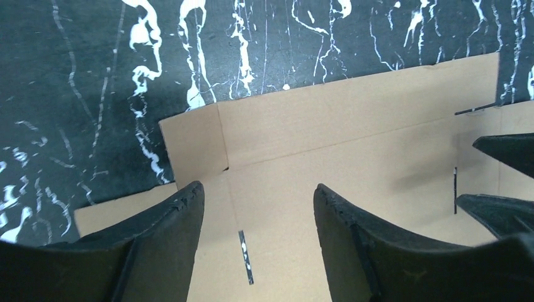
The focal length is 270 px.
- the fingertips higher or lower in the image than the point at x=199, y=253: higher
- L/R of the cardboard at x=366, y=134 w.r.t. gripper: right
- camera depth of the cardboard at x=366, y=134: 27.0 cm
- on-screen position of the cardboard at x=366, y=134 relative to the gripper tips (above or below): above
